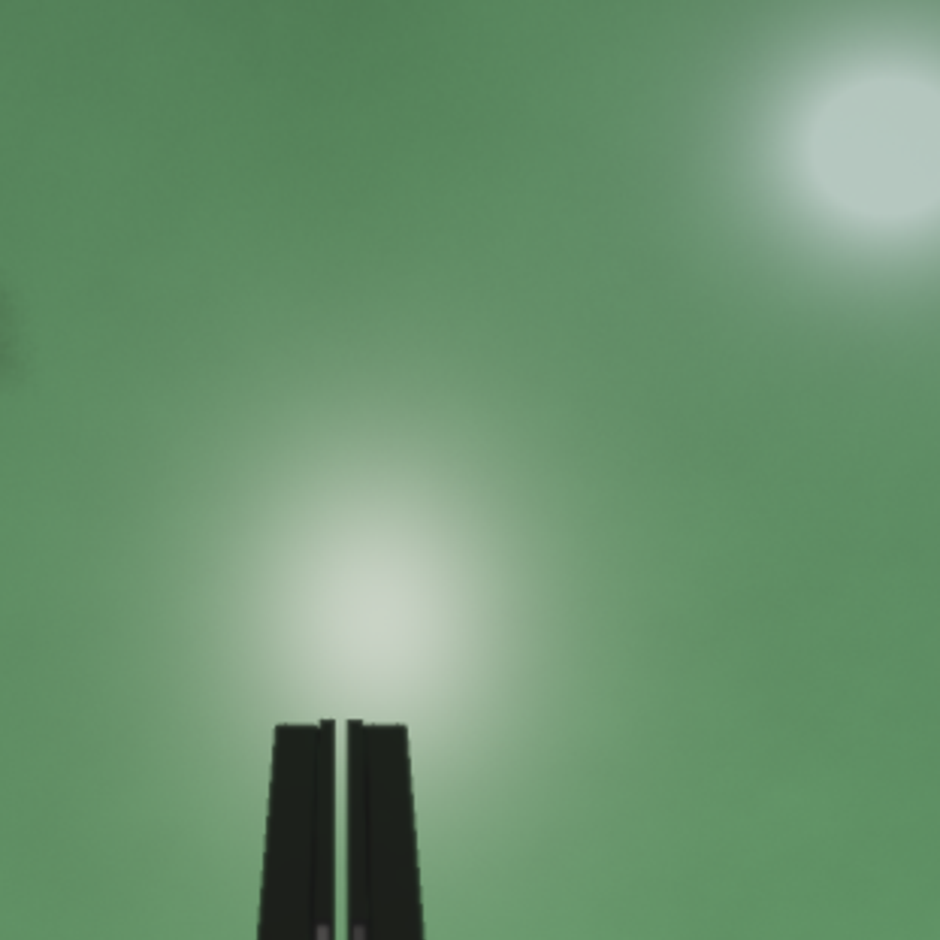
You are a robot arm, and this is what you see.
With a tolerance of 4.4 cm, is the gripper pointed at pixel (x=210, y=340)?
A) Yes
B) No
A

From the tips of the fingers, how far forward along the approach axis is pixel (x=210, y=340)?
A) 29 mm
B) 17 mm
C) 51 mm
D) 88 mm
D

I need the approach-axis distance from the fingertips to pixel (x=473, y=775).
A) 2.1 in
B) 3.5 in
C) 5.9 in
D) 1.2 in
B

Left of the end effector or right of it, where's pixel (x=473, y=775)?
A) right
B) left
A

